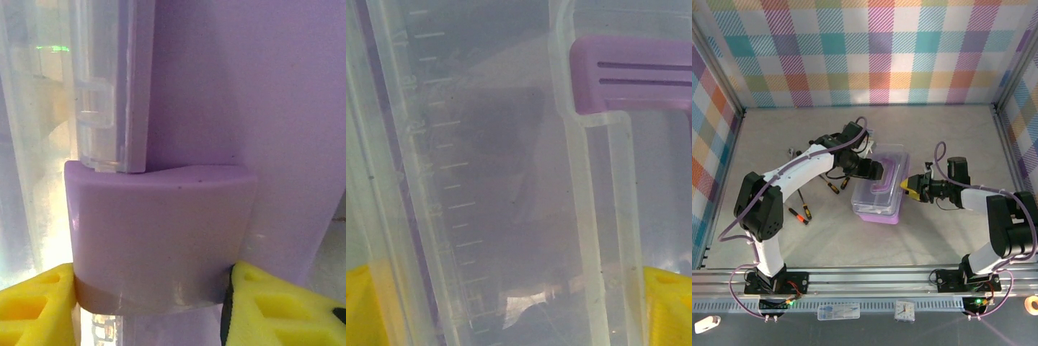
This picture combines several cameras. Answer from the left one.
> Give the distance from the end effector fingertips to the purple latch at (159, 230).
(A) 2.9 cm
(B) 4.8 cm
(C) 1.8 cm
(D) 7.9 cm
(A) 2.9 cm
